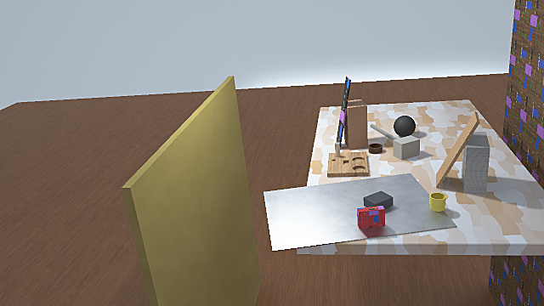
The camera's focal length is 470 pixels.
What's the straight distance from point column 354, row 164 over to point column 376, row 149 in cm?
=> 11.3
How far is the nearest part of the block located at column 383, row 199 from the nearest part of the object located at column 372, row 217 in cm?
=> 4.4
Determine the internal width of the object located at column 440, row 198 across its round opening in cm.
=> 3.0
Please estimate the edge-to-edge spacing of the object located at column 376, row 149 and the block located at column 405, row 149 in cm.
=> 3.9
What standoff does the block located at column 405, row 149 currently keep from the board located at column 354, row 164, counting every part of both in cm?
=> 7.4
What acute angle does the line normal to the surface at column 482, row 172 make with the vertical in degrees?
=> 90
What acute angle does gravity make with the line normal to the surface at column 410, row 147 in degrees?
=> 89
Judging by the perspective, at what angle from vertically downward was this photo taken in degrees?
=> 68
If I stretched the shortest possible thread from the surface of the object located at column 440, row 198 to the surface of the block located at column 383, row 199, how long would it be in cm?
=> 7.9
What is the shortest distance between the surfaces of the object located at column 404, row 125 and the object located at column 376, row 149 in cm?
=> 9.6
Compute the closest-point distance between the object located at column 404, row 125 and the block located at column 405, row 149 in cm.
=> 8.7
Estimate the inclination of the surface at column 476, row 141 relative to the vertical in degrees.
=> 90
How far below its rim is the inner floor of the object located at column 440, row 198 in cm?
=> 2.7
